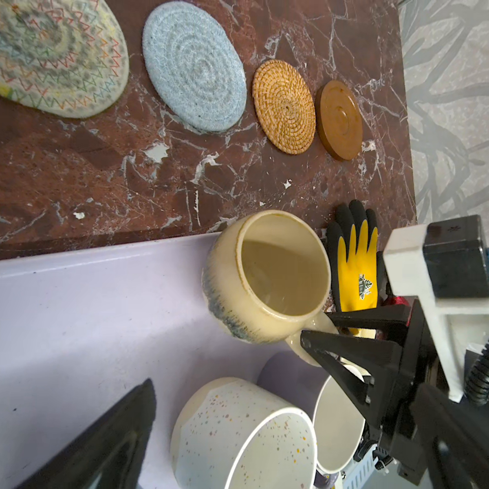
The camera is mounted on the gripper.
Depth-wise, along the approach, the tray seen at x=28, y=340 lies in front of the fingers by 7.3 cm.
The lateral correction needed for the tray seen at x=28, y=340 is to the left.
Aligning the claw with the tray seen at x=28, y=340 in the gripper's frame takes 16.3 cm left and 4.4 cm down.
